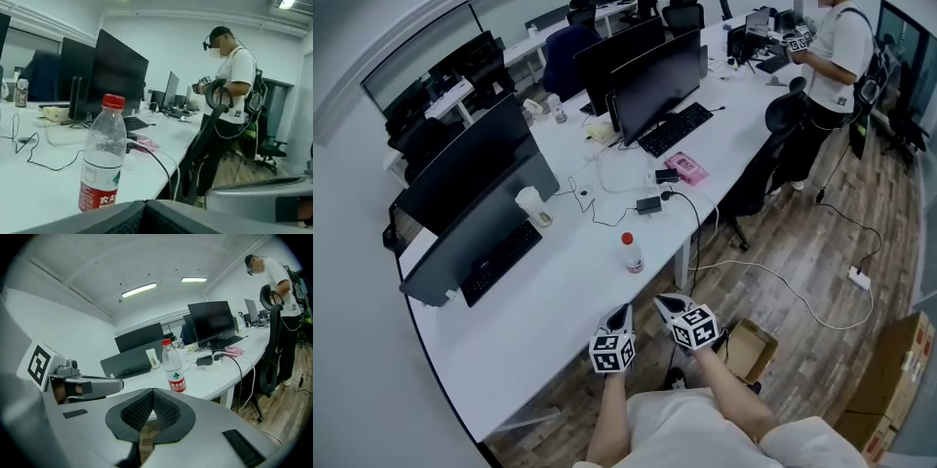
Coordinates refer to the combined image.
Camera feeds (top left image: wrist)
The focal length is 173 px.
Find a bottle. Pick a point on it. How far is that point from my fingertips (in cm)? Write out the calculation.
Where the fingertips would meet: at (151, 199), depth ≈ 11.0 cm
Bottle: at (100, 161), depth ≈ 24.3 cm
Ahead = object depth − fingertip depth = 24.3 − 11.0 = 13.3 cm
Right of the fingertips ≈ -6.4 cm
Down from the fingertips ≈ 0.6 cm
Distance = √(ahead² + right² + down²) = √(13.3² + (-6.4)² + 0.6²) = 14.8 cm
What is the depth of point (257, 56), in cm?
308.3
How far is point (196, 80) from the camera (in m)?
3.501
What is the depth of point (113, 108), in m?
0.251
